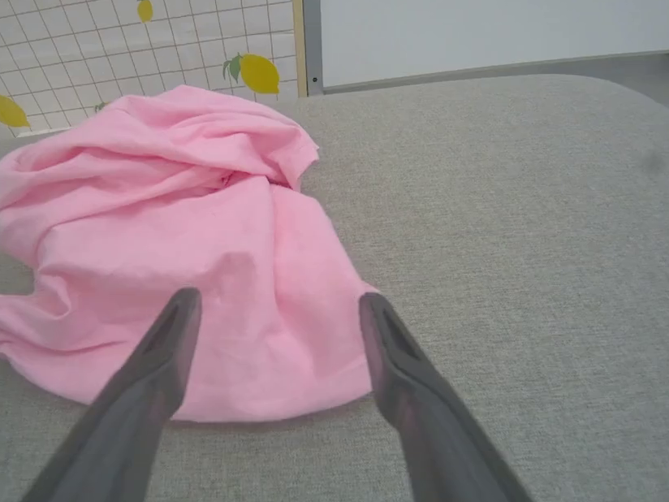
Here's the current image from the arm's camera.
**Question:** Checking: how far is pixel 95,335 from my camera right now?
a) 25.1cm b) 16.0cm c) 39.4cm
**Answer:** b)

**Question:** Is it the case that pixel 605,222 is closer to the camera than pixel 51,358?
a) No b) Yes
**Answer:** a)

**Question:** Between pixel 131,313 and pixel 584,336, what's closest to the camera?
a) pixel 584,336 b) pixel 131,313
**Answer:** b)

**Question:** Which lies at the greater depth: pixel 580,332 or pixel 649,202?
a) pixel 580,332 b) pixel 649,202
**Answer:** b)

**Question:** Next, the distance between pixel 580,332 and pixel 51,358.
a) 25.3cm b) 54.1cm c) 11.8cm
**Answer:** a)

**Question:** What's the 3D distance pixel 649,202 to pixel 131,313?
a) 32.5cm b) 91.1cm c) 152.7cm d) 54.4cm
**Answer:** a)

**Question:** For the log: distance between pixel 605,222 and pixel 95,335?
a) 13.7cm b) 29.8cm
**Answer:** b)

